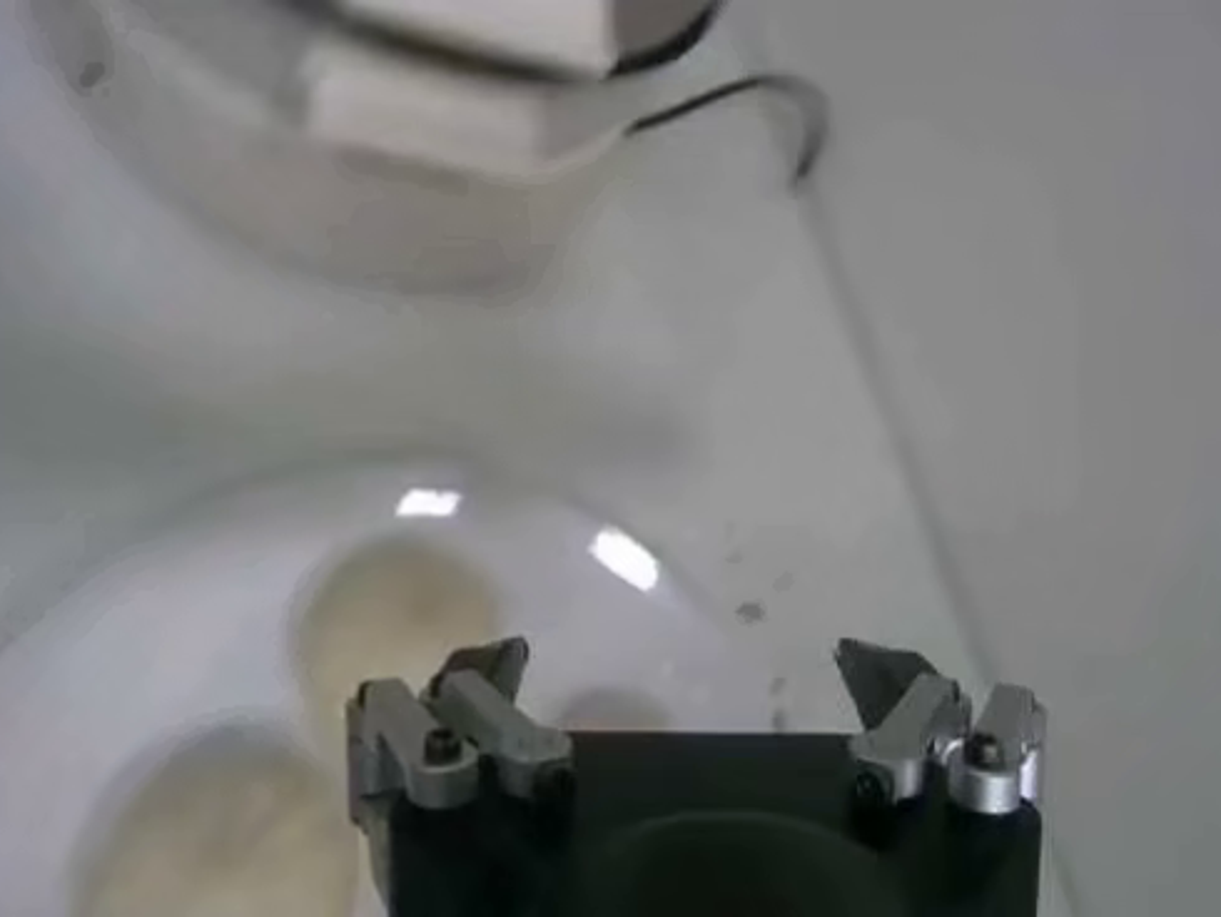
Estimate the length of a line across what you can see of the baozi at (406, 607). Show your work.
Real size ~ 7.7 cm
Opposite edges: (300, 682), (468, 565)
Size in the image = sqrt((468 - 300)**2 + (682 - 565)**2) = 205 px
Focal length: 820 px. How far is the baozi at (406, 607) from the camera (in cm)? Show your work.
Distance from the camera = focal length * real size / size in the image = 820 * 7.7 / 205 = 30.8 cm
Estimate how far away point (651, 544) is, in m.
0.38
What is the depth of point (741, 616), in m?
0.39
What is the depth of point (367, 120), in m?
0.34
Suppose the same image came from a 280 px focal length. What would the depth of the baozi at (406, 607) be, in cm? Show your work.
Distance from the camera = focal length * real size / size in the image = 280 * 7.7 / 205 = 10.5 cm
